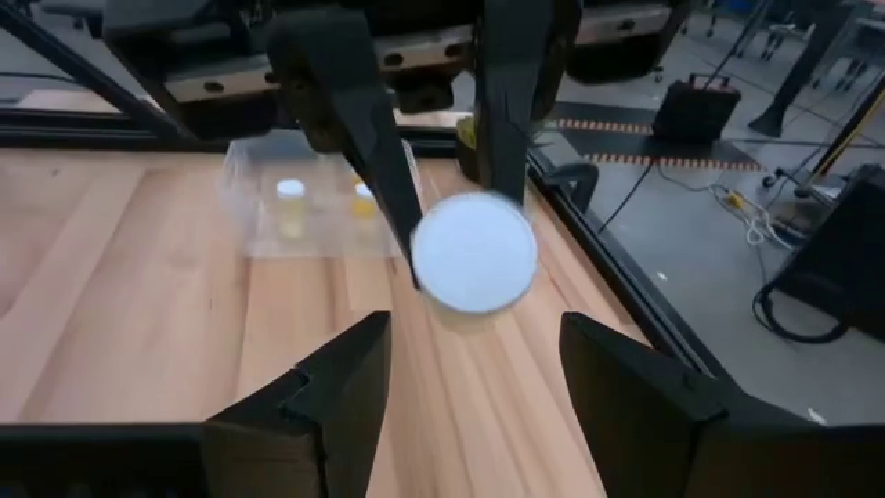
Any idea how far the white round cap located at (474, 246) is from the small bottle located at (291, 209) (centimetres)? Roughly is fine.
38 cm
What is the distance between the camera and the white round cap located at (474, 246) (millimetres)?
100 mm
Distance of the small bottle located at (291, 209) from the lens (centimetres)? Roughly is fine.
44 cm
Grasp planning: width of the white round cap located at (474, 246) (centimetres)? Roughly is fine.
3 cm
